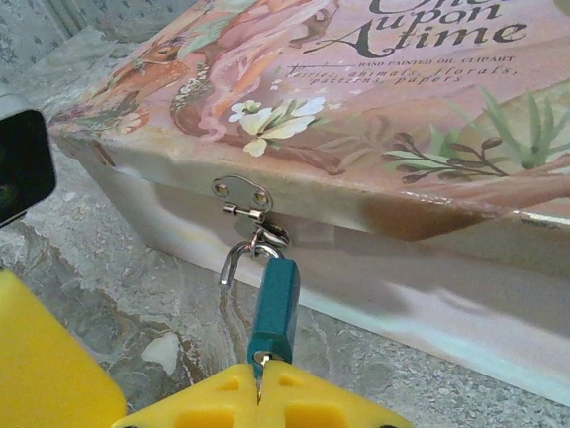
Is the box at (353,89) found on the right side of the jaws from the camera's view? (Y/N)
=> Y.
Please say distance from gripper finger tip until the key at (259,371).
=> The Euclidean distance from the gripper fingertips to the key is 0.3 inches.
If the end effector should aim straight at the hasp, what in-plane move is needed?
=> The gripper is lined up with the hasp once it moves 0.2 inches to the left and 1.3 inches up.
